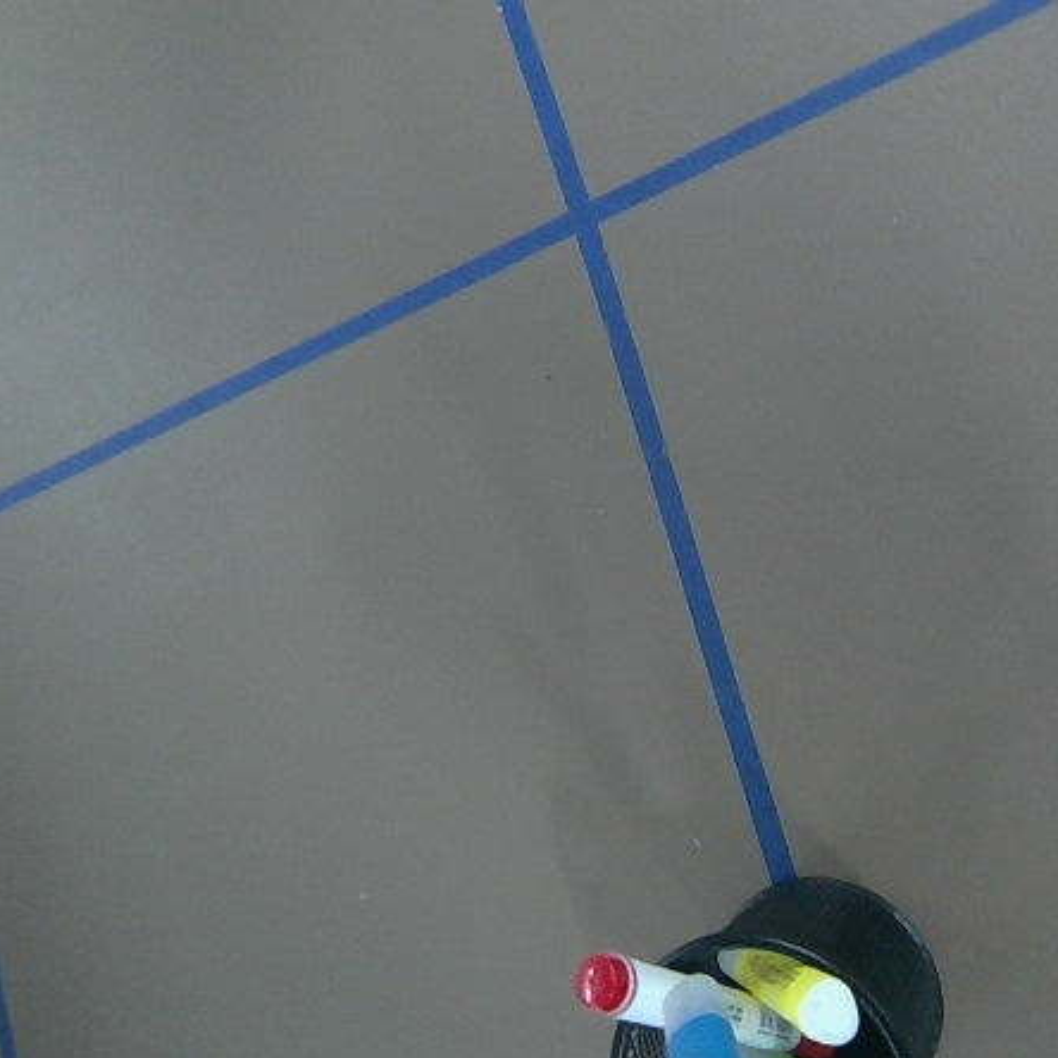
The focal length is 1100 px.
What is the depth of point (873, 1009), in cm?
30.8
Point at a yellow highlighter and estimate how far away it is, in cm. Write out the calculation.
Location: (818, 1002)
Edge pixels: (746, 949), (854, 1031)
Span in pixels = sqrt((854 - 746)^2 + (1031 - 949)^2) = 136 px
Real span: about 4.2 cm
Depth = focal length * real span / span in pixels = 1100 * 4.2 / 136 = 34.0 cm
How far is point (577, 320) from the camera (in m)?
0.448
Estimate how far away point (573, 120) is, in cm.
45.2
